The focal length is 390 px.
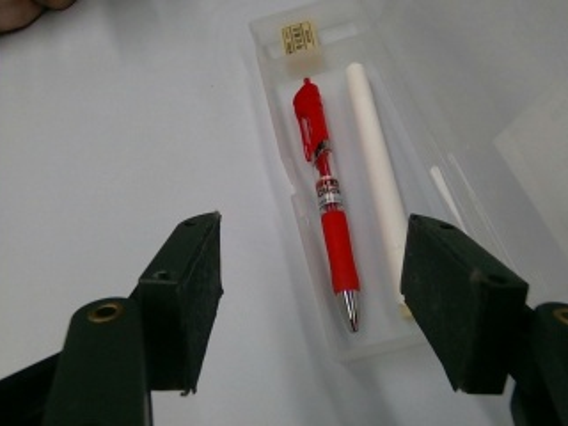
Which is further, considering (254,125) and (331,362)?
(254,125)

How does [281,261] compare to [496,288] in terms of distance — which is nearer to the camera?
[496,288]

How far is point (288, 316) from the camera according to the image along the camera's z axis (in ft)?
0.565

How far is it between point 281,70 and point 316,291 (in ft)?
0.491

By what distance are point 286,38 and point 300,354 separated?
188mm

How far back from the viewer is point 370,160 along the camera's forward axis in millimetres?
193

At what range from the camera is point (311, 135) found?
8.12 inches

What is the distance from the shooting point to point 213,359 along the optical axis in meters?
0.169

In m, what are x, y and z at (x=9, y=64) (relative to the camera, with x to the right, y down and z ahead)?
(-0.229, -0.124, 0.314)

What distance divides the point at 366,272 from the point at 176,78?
0.187 m

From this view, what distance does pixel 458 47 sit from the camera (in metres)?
0.232

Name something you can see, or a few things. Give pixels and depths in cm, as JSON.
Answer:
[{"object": "white stick", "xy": [373, 167], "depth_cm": 19.0}, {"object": "red pen", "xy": [327, 205], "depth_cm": 18.2}]

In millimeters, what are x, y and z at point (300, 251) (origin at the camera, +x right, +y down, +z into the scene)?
(8, 18, 187)

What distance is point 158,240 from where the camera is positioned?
20.4 cm

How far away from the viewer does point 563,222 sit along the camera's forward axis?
0.434 ft

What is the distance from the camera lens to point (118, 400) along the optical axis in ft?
0.163

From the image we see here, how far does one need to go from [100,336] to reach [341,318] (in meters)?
0.122

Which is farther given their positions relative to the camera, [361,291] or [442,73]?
[442,73]
